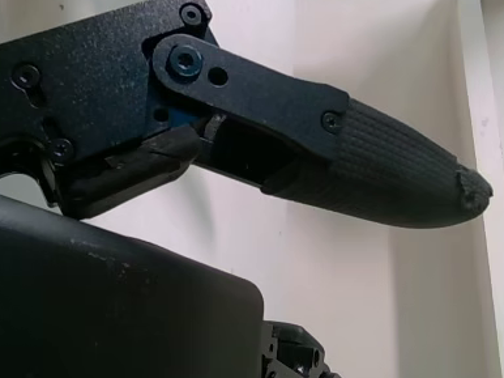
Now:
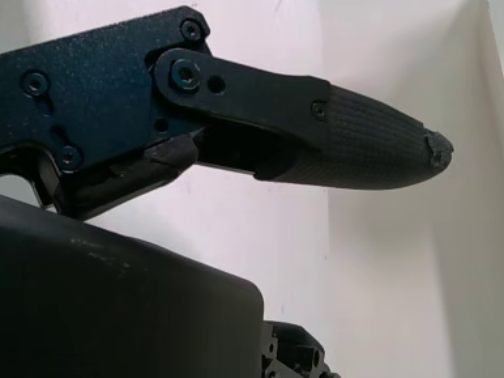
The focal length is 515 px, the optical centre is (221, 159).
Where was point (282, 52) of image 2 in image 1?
[253, 33]
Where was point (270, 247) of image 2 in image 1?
[225, 217]
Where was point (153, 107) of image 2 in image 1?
moved
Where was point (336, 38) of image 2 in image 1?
[312, 25]
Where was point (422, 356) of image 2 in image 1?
[368, 332]
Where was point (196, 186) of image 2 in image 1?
hidden
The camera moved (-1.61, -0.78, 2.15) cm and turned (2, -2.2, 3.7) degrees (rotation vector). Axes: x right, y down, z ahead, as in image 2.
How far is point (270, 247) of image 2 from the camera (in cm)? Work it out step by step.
Match in image 1: (225, 217)
Lens distortion: small
Corrected for the turn = (225, 217) rotated by (-2, 2.2, -3.7) degrees = (249, 234)
Parallax in x = 249 - 270 = -21 px
Pixels from centre = 249 - 221 = 28 px
Depth = (focal length × move right - pixels from centre × move ahead) / parallax = (515 × (-1.61) - 28 × 2.15) / (-21) = (-829.15 - 60.2) / (-21) = -889.35 / (-21) = 42.4 cm
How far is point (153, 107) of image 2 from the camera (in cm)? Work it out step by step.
Match in image 1: it moved, so can't triangulate
Depth ≈ 8.9 cm
